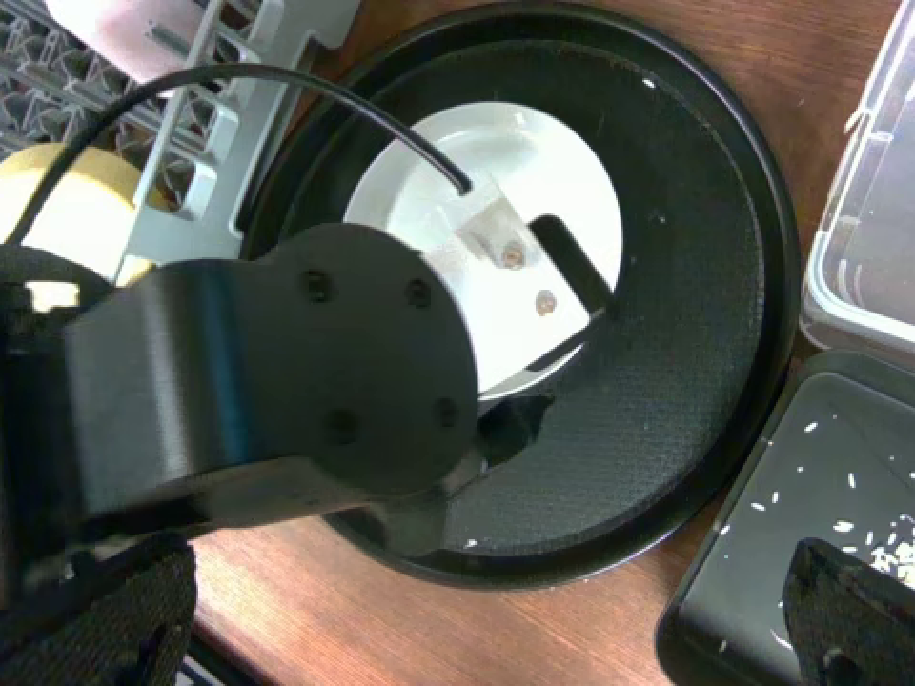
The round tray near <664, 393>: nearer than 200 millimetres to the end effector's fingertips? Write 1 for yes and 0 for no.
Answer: 0
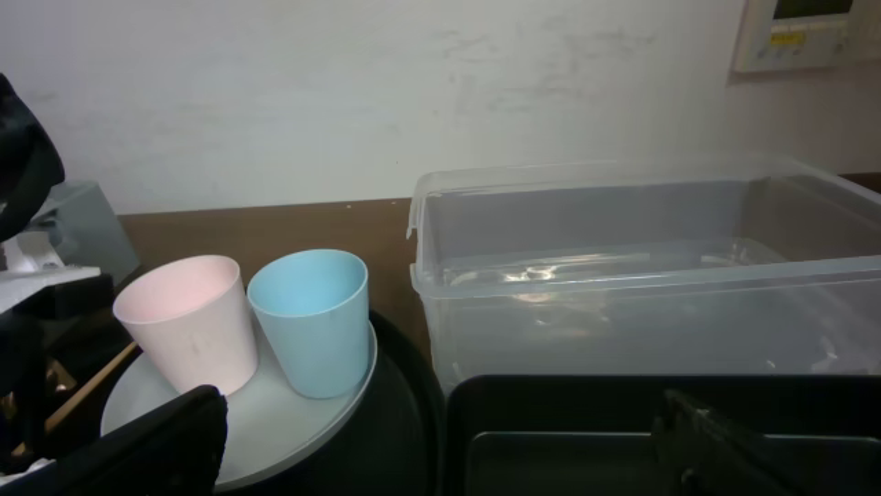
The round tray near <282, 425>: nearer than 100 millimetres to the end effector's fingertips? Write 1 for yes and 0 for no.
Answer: 0
